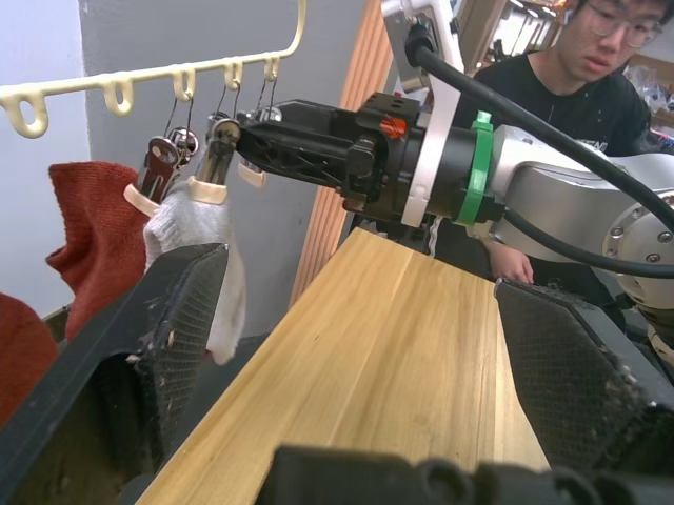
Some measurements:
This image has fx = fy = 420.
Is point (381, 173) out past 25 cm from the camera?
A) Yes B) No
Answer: B) No
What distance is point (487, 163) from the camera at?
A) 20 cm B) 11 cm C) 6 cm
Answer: A) 20 cm
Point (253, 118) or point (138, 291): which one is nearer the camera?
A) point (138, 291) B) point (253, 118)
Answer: A) point (138, 291)
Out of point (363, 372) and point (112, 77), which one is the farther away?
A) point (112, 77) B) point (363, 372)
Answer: B) point (363, 372)
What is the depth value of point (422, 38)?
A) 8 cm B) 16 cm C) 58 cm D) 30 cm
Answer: B) 16 cm
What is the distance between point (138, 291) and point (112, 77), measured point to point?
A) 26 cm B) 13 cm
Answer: B) 13 cm
